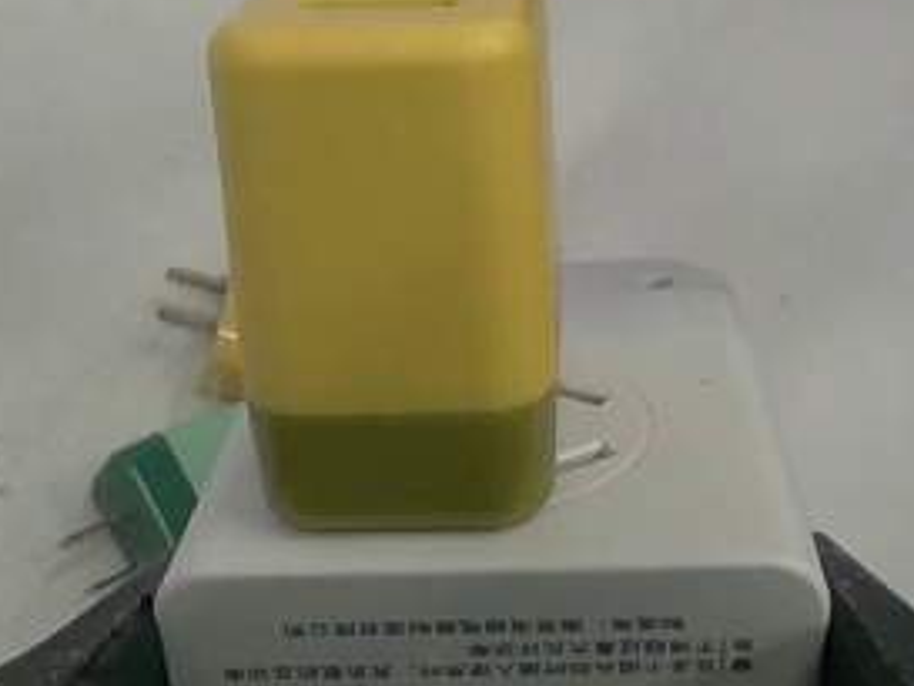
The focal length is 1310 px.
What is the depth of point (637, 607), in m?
0.11
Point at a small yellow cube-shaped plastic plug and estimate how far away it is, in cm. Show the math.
Location: (393, 225)
Edges: (230, 247), (555, 232)
Apparent span = sqrt((555 - 230)^2 + (247 - 232)^2) = 325 px
Actual span: about 2.6 cm
Depth = focal length * actual span / apparent span = 1310 * 2.6 / 325 = 10.5 cm
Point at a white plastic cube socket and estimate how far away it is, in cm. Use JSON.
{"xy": [483, 674], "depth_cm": 11.3}
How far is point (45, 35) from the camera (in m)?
0.37
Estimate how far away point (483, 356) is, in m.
0.10
